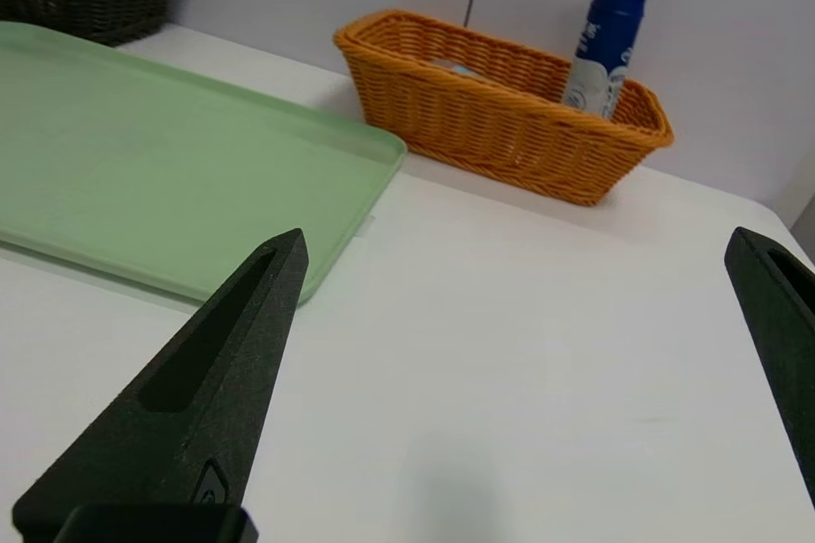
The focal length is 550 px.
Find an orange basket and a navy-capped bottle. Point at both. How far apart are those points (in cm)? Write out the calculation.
Orange basket: pixel (491, 124), depth ~ 45.2 cm
Navy-capped bottle: pixel (607, 39), depth ~ 45.5 cm
Offset across the image ~ 12.1 cm
Depth offset = 45.5 - 45.2 = 0.3 cm
Straight-line distance = sqrt(offset across the image**2 + depth offset**2) = sqrt(12.1**2 + 0.3**2) = 12.1 cm
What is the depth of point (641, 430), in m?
0.283
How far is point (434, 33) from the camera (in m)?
0.580
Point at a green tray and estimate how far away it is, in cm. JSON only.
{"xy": [113, 162], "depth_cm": 36.0}
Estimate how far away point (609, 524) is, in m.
0.232
